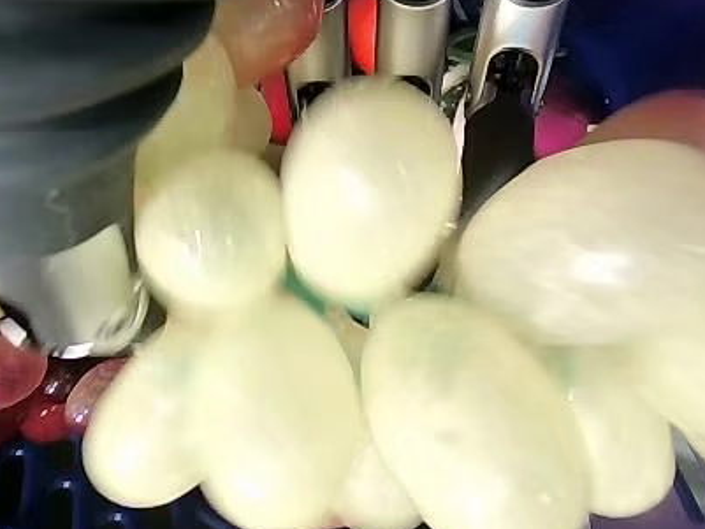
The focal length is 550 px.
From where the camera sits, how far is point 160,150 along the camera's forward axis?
2.96 inches

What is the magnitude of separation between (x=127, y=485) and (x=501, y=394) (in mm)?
53

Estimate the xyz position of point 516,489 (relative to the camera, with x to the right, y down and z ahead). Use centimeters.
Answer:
(1.8, 2.5, 6.3)

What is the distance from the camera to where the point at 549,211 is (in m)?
0.069

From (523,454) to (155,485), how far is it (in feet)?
0.166

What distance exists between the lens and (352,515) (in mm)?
85

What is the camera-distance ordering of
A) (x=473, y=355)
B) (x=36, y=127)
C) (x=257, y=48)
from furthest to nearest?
1. (x=257, y=48)
2. (x=473, y=355)
3. (x=36, y=127)

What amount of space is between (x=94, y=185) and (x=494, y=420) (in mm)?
51

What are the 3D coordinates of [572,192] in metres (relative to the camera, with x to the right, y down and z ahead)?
(0.027, -0.009, 0.068)

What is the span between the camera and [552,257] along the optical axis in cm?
6.8

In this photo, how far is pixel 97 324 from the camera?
0.074m

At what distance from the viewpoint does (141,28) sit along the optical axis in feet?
0.161

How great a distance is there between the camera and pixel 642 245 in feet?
0.214

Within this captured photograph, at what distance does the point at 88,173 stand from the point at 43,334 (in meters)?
0.030

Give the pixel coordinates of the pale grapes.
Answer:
(415, 338)

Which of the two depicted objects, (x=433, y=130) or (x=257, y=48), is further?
(x=257, y=48)

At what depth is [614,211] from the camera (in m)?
0.066
